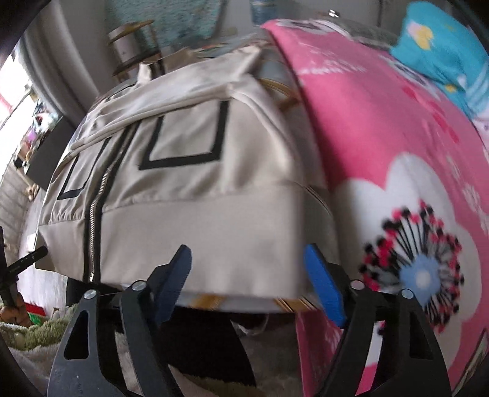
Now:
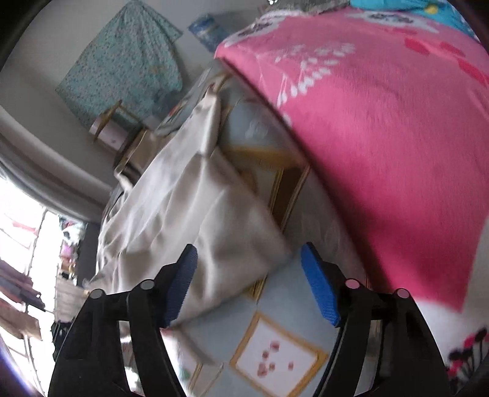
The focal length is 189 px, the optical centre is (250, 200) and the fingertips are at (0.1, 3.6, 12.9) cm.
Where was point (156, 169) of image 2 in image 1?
[188, 71]
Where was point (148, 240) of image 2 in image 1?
[160, 111]
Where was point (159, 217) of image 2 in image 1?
[179, 100]
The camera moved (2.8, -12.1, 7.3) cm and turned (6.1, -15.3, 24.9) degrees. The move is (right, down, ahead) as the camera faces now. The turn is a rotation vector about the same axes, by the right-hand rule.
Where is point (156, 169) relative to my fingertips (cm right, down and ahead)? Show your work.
In image 1: (188, 71)
Lens distortion: too large to triangulate
Depth by eye ≈ 30.5 cm
Right of the camera ≈ -16.8 cm
Down from the camera ≈ -5.7 cm
From the fingertips = (right, down, depth) - fingertips = (-16.8, -5.7, 30.5) - (0.1, 3.6, 12.9) = (-16.9, -9.3, 17.6) cm
Between the fingers? no
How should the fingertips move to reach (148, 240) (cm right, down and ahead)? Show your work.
In image 1: (160, 111)
Lens distortion: too large to triangulate
Depth by eye ≈ 22.7 cm
Right of the camera ≈ -13.9 cm
Down from the camera ≈ 5.4 cm
From the fingertips = (right, down, depth) - fingertips = (-13.9, 5.4, 22.7) - (0.1, 3.6, 12.9) = (-14.0, 1.8, 9.8) cm
Between the fingers? no
